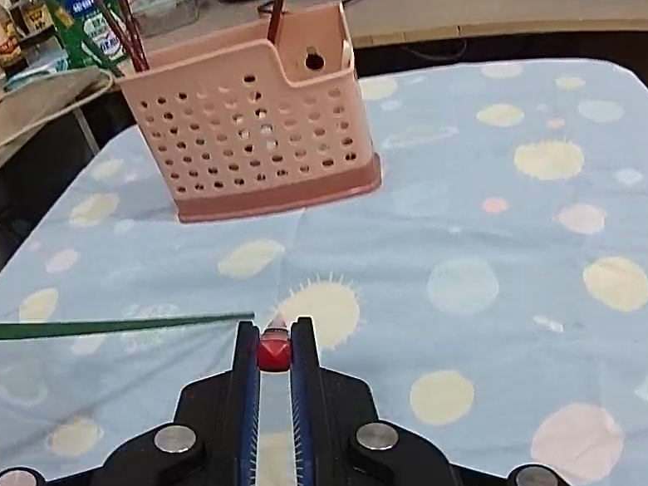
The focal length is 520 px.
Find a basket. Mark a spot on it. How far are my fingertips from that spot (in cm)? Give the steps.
Where the fingertips would meet: at (281, 353), depth: about 12.9 cm
Basket: at (252, 128), depth: about 39.5 cm
Forward = object depth - fingertip depth = 39.5 - 12.9 = 26.6 cm
Right of the fingertips: about -2.0 cm
Down from the fingertips: about -10.1 cm
Distance = sqrt(forward^2 + right^2 + down^2) = sqrt(26.6^2 + (-2.0)^2 + (-10.1)^2) = 28.5 cm
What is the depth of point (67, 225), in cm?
52.8
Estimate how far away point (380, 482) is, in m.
0.069
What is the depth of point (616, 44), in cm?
59.9
